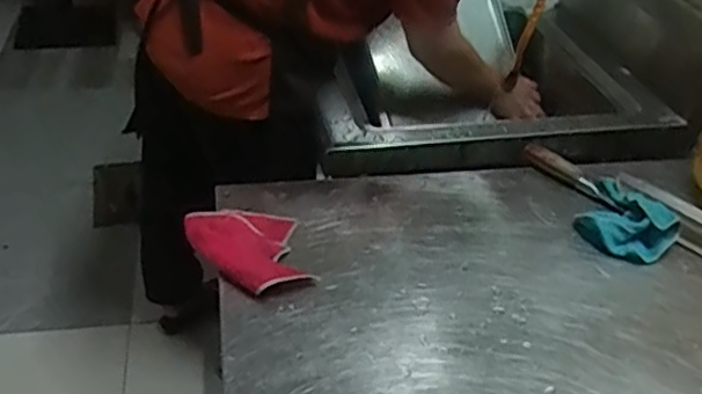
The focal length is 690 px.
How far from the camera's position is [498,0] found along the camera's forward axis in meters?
1.459

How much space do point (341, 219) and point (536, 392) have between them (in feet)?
1.083

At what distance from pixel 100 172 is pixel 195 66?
1175mm

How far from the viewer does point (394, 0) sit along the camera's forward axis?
3.538ft

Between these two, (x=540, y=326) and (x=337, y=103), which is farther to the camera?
(x=337, y=103)

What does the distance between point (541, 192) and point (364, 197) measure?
0.246m

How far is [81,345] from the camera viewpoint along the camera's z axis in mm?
1777

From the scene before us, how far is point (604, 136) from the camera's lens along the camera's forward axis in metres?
1.115

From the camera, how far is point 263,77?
3.643ft

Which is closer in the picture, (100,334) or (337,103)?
(337,103)

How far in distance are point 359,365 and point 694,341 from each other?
37.4cm

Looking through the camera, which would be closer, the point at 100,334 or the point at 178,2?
the point at 178,2

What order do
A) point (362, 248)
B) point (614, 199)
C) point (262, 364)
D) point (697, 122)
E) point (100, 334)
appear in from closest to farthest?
point (262, 364), point (362, 248), point (614, 199), point (697, 122), point (100, 334)

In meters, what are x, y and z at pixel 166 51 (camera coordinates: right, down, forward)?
(-0.314, -0.247, 1.167)

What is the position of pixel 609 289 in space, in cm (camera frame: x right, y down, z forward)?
(30.8, 11.0, 81.9)

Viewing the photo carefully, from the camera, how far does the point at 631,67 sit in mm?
1234

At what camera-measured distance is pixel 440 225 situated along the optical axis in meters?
0.887

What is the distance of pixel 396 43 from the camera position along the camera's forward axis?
1.409 meters

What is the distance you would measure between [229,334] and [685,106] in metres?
0.826

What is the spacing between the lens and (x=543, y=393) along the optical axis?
69.5 cm

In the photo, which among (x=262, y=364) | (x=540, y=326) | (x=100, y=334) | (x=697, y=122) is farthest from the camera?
(x=100, y=334)

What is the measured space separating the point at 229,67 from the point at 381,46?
382 mm

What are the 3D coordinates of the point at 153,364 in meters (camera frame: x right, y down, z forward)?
(-0.454, 0.384, 1.578)
